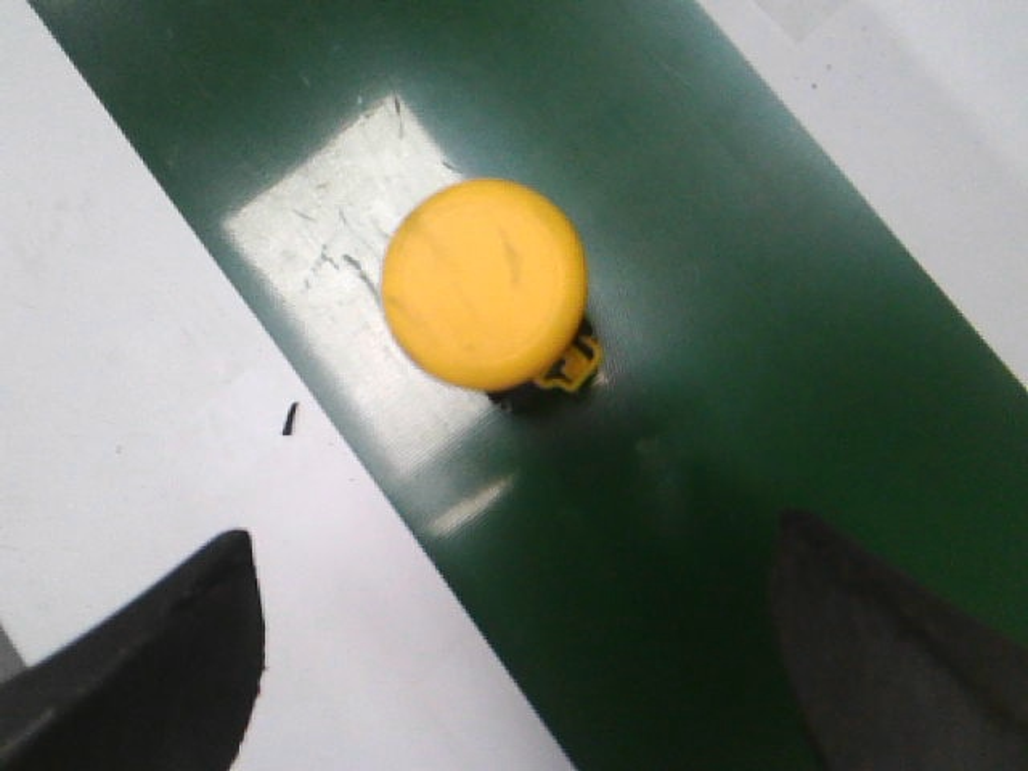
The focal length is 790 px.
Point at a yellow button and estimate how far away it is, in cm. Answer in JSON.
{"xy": [484, 273], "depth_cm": 13.5}
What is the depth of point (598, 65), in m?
0.221
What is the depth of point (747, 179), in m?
0.214
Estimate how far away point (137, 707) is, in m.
0.079
